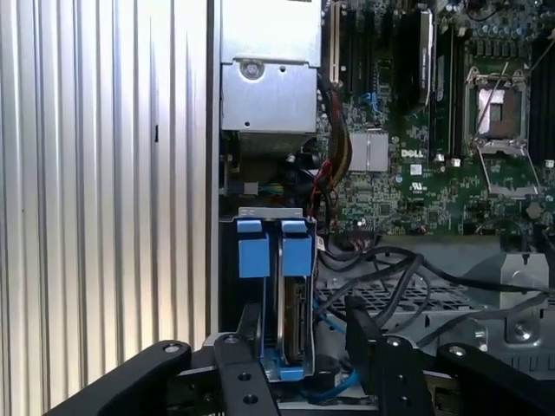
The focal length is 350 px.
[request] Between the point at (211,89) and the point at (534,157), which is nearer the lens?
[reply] The point at (211,89).
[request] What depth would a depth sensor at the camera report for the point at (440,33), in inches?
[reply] 14.6 in.
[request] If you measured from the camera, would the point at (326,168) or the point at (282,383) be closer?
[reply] The point at (282,383).
